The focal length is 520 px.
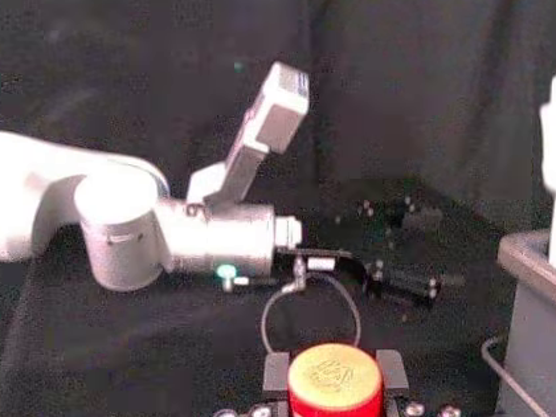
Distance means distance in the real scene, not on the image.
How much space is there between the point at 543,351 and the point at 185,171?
622 millimetres

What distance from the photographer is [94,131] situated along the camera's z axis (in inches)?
30.73

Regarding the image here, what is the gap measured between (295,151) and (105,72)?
31.1cm

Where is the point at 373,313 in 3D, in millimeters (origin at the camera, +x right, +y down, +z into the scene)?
(97, 105, 529)

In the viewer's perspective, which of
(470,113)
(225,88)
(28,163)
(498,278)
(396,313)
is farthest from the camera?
(470,113)

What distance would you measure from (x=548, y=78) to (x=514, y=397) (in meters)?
0.670

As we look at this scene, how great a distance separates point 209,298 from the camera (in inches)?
21.60

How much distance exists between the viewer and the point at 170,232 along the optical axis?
1.285ft

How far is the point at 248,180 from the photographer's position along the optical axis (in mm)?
366

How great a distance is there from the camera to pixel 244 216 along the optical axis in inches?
16.04

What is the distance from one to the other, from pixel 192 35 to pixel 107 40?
118mm

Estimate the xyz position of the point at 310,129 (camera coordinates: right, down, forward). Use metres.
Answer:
(0.052, -0.128, 0.832)

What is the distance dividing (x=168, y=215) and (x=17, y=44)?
48.4 centimetres

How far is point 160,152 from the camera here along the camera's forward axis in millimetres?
809

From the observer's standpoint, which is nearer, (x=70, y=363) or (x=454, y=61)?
(x=70, y=363)

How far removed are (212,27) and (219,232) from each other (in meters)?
0.441

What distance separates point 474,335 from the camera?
1.611 ft

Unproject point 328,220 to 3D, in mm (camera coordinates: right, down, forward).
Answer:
(43, 10, 439)

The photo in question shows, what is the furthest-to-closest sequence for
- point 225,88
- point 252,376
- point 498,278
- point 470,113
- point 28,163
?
point 470,113, point 225,88, point 498,278, point 252,376, point 28,163

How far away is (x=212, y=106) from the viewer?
0.788 metres

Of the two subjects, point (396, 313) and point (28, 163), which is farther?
point (396, 313)

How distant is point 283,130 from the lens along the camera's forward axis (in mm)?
324

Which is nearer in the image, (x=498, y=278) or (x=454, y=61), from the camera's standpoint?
(x=498, y=278)
